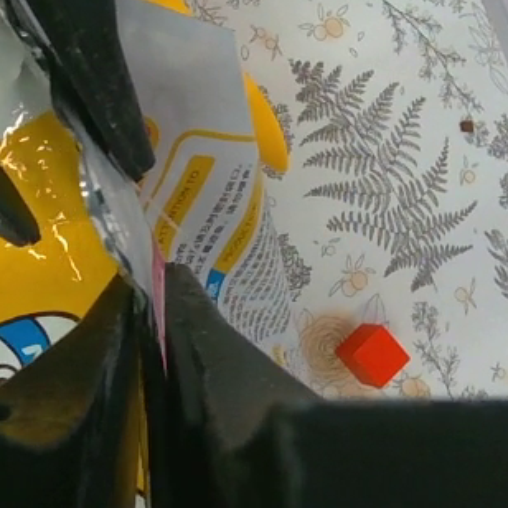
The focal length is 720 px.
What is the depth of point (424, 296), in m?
0.425
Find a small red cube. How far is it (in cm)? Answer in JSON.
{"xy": [371, 353], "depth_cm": 38.8}
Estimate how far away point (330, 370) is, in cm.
40.8
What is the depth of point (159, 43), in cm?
16.7
